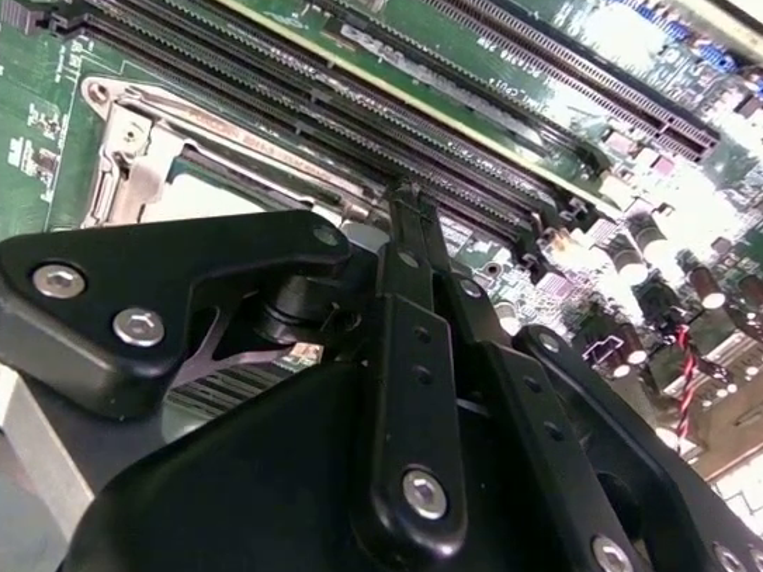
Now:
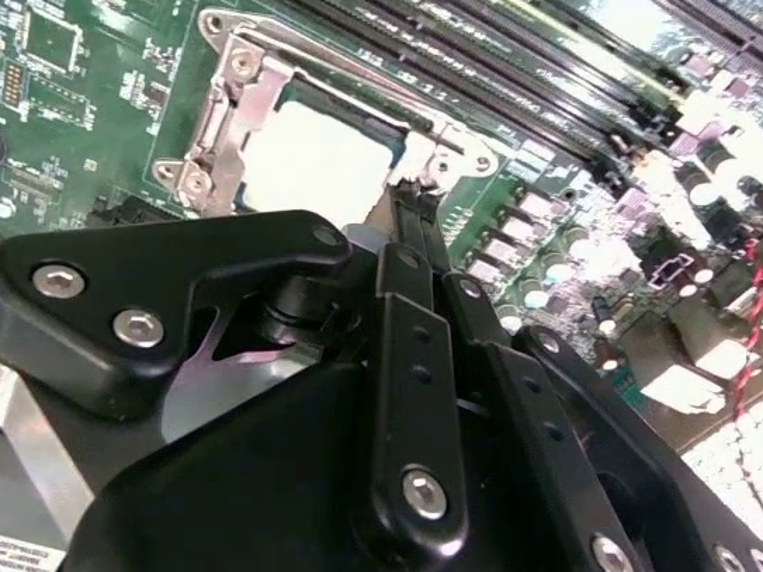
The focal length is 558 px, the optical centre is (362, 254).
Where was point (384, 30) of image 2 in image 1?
[280, 101]
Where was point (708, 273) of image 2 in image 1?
[641, 354]
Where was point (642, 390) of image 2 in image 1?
hidden
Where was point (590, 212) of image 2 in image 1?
[517, 287]
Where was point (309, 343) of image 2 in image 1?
on the gripper
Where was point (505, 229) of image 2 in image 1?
hidden
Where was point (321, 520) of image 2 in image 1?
on the gripper
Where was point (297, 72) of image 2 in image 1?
[188, 144]
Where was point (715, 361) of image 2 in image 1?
hidden
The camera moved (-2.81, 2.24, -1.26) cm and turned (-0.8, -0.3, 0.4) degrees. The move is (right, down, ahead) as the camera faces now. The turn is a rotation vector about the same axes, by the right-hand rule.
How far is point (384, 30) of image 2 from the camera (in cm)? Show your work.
Match in image 1: (280, 101)
Lens distortion: small
Without the rotation = (280, 101) rotated by (0.8, 0.3, -0.4) degrees = (282, 93)
Shift in x = 282 - 384 = -102 px
Pixels from centre = 282 - 362 = -80 px
Depth = (focal length × move right - pixels from centre × move ahead) / shift = (558 × (-2.81) - (-80) × (-1.26)) / (-102) = (-1567.98 - 100.8) / (-102) = -1668.78 / (-102) = 16.4 cm
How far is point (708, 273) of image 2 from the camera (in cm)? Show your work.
Match in image 1: (641, 354)
Lens distortion: small
Without the rotation = (641, 354) rotated by (0.8, 0.3, -0.4) degrees = (645, 344)
Shift in y = 344 - 273 = 71 px
Pixels from centre = 344 - 254 = 90 px
Depth = (focal length × move down - pixels from centre × move ahead) / shift = (558 × 2.24 - 90 × (-1.26)) / 71 = (1249.92 - (-113.4)) / 71 = 1363.32 / 71 = 19.2 cm
